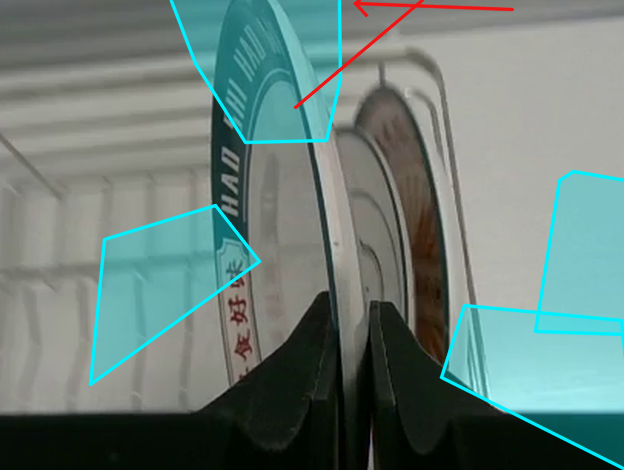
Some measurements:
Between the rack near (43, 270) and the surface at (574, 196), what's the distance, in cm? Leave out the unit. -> 38.8
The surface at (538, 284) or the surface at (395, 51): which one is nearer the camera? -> surface at (538, 284)
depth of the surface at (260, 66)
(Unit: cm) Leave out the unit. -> 19.8
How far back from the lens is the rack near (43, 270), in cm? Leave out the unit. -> 45.9
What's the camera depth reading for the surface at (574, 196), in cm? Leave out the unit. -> 41.5
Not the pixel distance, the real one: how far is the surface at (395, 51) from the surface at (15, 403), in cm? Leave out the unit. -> 37.7
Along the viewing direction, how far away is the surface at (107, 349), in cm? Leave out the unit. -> 43.3
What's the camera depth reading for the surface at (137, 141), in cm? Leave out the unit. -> 48.3
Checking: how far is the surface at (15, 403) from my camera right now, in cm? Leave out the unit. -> 43.1
